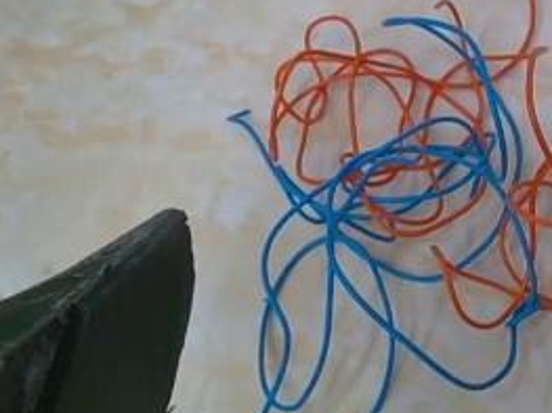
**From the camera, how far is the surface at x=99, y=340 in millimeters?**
106

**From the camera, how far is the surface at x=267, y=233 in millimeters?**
298

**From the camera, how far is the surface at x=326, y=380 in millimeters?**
274

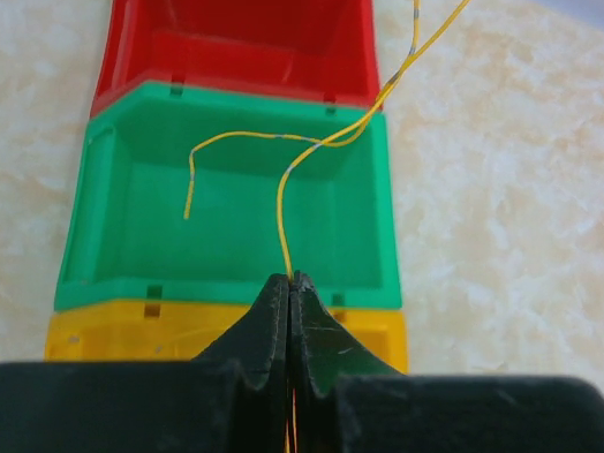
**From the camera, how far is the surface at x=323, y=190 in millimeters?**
333

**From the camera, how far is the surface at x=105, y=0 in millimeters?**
357

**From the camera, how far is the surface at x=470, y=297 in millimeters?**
333

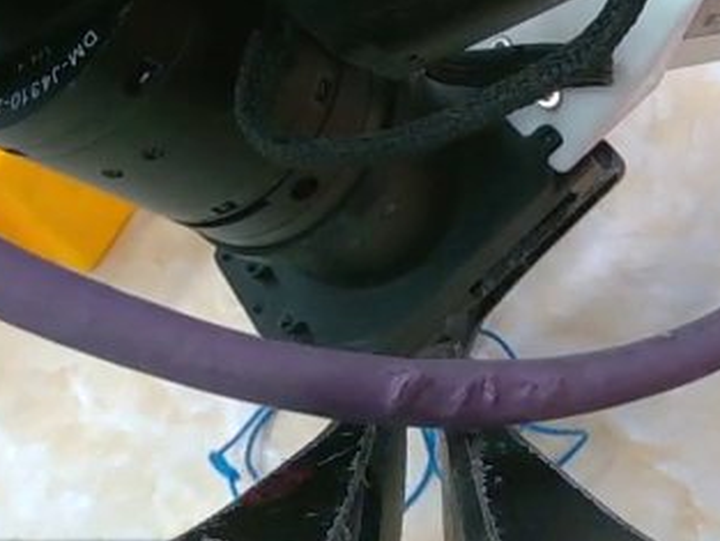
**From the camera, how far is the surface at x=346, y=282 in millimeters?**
217

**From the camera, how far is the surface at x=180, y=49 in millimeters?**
141

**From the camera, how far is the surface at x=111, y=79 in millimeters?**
137

